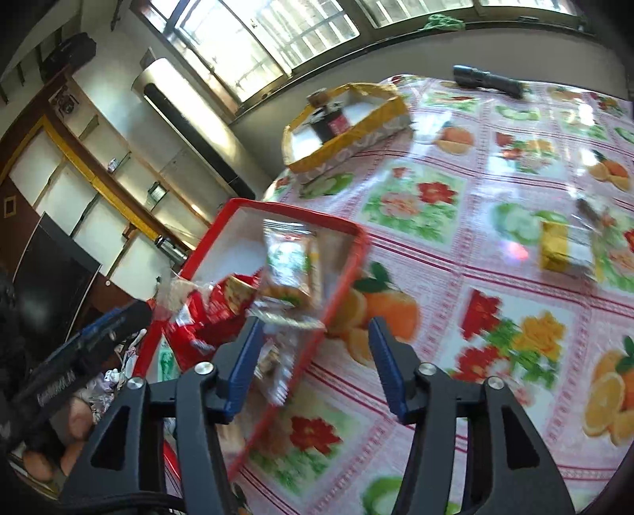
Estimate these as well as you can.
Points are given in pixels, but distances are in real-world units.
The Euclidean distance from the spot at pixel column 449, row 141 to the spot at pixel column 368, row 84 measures 7.9 in.
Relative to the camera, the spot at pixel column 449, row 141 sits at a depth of 9.6 in.
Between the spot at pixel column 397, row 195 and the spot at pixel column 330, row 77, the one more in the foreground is the spot at pixel column 397, row 195.
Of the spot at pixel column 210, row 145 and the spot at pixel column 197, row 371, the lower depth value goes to the spot at pixel column 197, row 371.
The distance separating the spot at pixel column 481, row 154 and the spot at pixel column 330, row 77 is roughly 49.1 in.
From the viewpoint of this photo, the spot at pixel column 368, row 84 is 13.3 in away.
